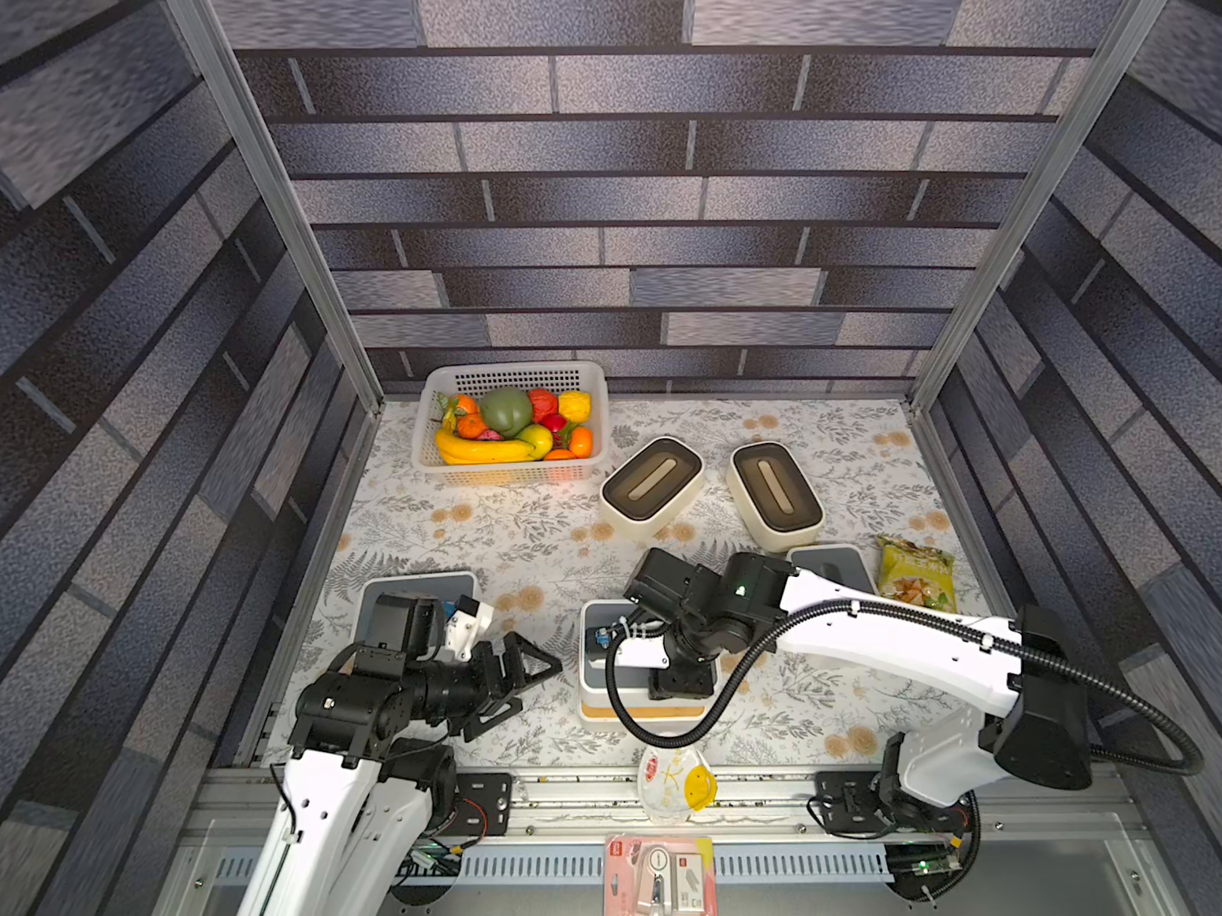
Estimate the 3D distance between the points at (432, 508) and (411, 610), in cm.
50.3
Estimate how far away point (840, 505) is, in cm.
106.7
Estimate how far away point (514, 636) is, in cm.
64.1
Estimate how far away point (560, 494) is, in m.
1.081
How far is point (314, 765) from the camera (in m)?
0.472
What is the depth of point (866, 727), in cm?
82.1
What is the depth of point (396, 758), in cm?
66.6
